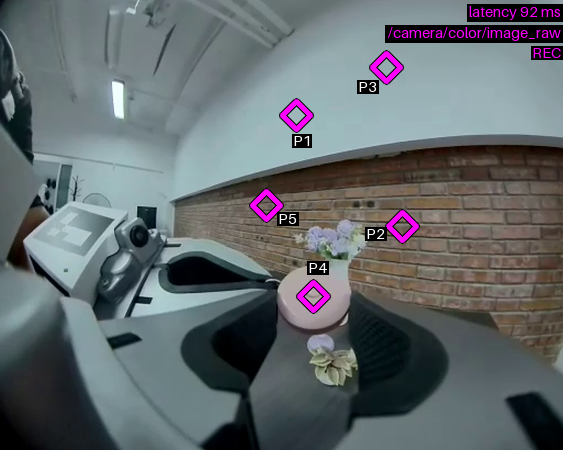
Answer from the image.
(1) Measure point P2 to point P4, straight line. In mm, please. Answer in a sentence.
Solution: It comes to 692mm.
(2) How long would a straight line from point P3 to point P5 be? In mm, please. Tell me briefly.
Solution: Approximately 1108mm.
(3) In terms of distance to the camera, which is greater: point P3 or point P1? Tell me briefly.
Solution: Probably point P1.
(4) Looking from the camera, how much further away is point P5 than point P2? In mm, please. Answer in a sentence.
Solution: Point P5 is farther by 647mm.
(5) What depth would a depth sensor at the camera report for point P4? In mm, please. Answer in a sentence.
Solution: I'd say 97mm.
